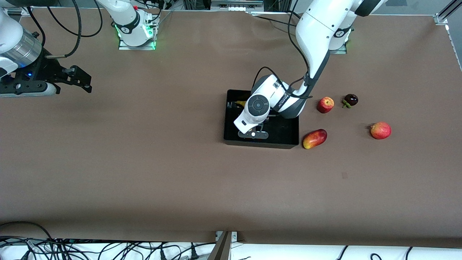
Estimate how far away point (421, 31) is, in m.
1.305
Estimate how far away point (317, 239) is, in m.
0.961
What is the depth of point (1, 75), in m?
0.489
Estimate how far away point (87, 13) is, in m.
1.326
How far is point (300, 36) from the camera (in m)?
0.697
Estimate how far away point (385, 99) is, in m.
1.166
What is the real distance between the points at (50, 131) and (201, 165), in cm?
73.3
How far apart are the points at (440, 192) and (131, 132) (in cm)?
140.7
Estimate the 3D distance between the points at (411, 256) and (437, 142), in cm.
53.0
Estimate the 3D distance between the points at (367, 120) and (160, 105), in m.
1.003
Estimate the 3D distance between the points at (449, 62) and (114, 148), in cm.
175.4
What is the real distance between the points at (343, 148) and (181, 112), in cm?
78.2
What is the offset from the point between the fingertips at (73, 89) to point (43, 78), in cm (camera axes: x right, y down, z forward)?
1.4, -0.5, -12.7
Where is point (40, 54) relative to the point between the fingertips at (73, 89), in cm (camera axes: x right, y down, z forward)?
3.4, -5.1, -16.2
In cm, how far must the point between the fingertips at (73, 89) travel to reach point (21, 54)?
21.0
